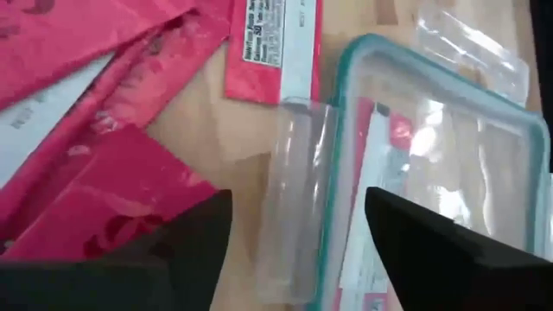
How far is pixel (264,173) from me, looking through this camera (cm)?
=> 12.5 centimetres
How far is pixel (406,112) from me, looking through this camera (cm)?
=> 17.5 centimetres
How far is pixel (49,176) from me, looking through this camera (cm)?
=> 8.5 centimetres
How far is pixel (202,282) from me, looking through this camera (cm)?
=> 7.5 centimetres
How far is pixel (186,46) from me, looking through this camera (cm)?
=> 10.8 centimetres
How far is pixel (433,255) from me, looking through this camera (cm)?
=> 7.0 centimetres
